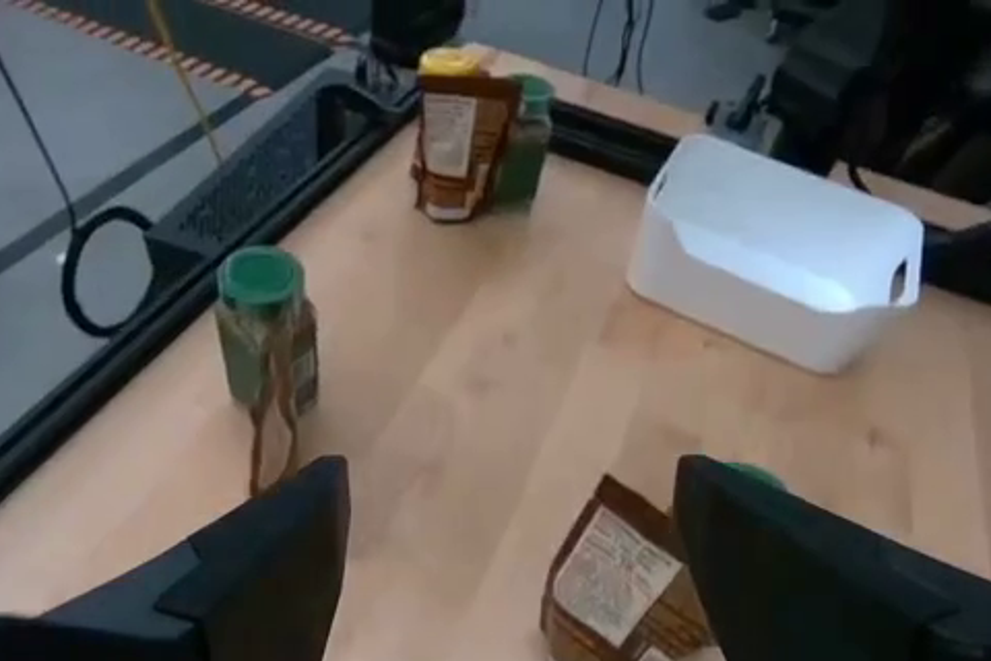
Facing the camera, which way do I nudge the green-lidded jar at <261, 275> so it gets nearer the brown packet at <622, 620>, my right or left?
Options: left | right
left
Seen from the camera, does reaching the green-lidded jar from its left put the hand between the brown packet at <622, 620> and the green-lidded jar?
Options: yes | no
no
